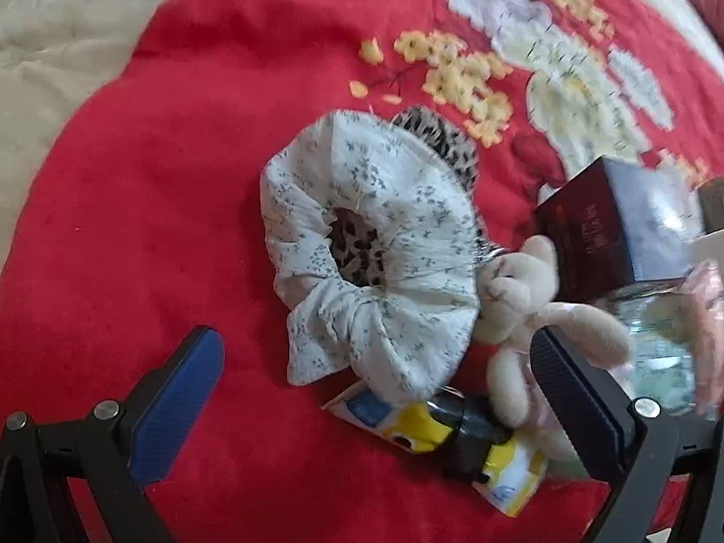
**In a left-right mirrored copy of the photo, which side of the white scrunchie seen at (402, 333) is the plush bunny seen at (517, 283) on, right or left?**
Left.

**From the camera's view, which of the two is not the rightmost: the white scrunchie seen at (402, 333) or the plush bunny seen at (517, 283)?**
The white scrunchie.

